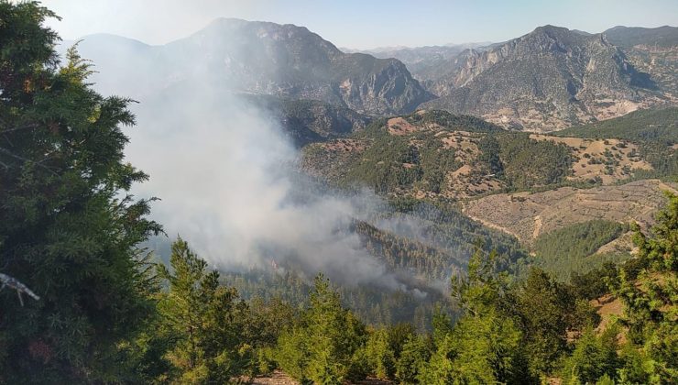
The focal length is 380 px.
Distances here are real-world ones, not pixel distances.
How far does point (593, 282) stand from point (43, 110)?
89.7 m

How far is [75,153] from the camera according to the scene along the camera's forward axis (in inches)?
495

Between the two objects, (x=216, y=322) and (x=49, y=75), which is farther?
(x=216, y=322)

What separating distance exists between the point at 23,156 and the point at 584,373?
28.8 meters

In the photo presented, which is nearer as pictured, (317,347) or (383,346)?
(317,347)

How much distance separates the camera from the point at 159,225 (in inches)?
734

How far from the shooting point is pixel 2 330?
32.7 feet

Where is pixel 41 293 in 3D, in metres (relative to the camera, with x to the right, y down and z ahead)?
(-8.26, 2.81, 10.48)

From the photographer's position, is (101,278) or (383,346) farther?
(383,346)

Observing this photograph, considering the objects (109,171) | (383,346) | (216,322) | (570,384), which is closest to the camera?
(109,171)

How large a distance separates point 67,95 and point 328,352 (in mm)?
20506

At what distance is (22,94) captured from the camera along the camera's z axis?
11.9 metres

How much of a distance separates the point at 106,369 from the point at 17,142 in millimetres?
7486

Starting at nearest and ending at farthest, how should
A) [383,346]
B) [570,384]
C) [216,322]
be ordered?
1. [570,384]
2. [216,322]
3. [383,346]

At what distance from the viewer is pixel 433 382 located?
59.2 ft

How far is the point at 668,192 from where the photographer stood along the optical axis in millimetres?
14898

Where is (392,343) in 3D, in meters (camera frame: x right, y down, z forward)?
(5.92, 16.65, 41.72)

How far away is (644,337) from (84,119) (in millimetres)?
22191

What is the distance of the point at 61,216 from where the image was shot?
1123cm

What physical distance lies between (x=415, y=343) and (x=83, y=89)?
32.0 m

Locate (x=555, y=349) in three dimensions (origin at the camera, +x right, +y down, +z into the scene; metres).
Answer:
(21.39, 15.51, 37.28)

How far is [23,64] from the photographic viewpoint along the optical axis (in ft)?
37.8

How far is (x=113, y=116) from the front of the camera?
13617 mm
